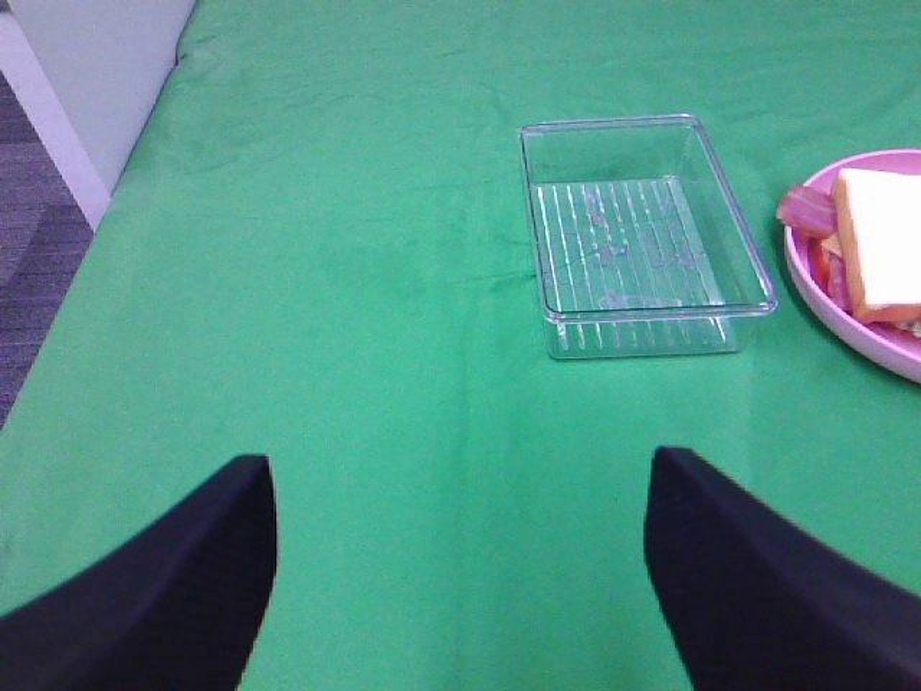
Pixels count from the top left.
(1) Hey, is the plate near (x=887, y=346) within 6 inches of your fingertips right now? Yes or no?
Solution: No.
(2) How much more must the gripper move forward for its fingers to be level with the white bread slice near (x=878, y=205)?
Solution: 33.7 centimeters.
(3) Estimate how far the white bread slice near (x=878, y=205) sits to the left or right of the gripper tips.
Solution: Right by 26.7 centimeters.
